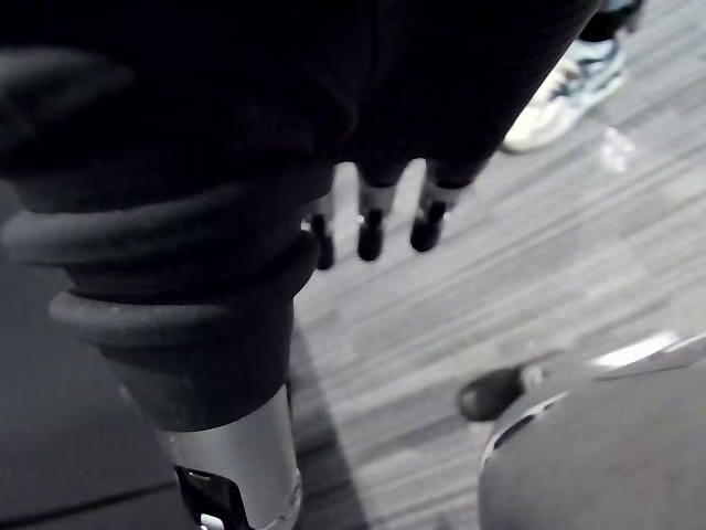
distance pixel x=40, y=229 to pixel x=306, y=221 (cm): 9.4
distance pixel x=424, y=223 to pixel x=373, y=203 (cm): 2.8
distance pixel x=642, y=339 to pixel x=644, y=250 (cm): 13.2
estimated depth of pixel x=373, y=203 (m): 0.136
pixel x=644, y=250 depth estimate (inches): 19.2
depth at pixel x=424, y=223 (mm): 149
